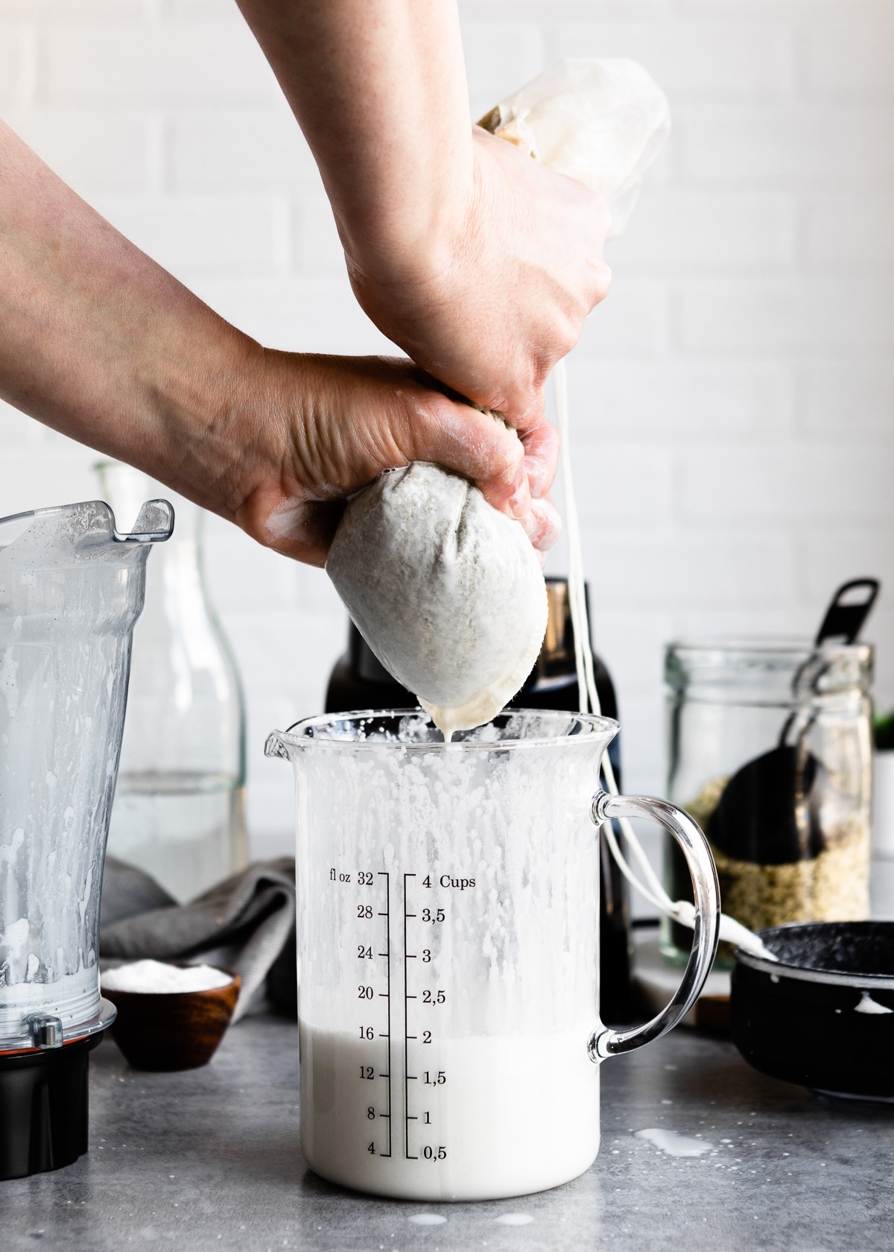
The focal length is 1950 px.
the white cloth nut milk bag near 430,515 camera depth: 76.9 cm.
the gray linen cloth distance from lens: 102.2 cm.
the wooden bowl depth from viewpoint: 91.9 cm.
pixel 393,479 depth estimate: 77.9 cm.
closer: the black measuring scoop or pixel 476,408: Pixel 476,408.
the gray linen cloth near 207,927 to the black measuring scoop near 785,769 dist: 31.7 cm.
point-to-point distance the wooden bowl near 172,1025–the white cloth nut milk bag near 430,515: 30.3 cm.
